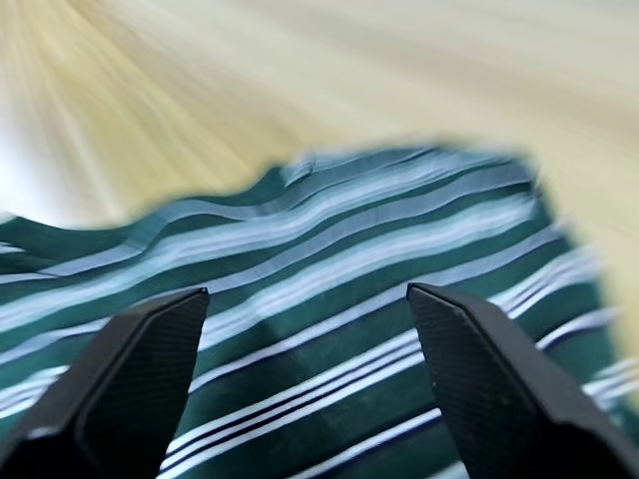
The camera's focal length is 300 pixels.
Question: Can you tell how far point (490, 310) is from the camera? In cm, please. Use a full sentence.
Answer: The distance between the camera and point (490, 310) comes out to 6.9 centimeters.

Question: Can you tell how far point (134, 339) is from the camera? In cm, please. Use a full sentence.
Answer: The distance between the camera and point (134, 339) comes out to 6.2 centimeters.

Question: Can you tell how far point (236, 274) is from the camera? In cm, please. Use a full sentence.
Answer: The distance between the camera and point (236, 274) comes out to 14.5 centimeters.

Question: Can you tell how far point (172, 427) is from the camera? In cm, please. Use a full sentence.
Answer: The distance between the camera and point (172, 427) comes out to 7.6 centimeters.

Question: Can you tell how far point (459, 199) is from the camera? In cm, please. Use a full sentence.
Answer: The distance between the camera and point (459, 199) comes out to 15.7 centimeters.

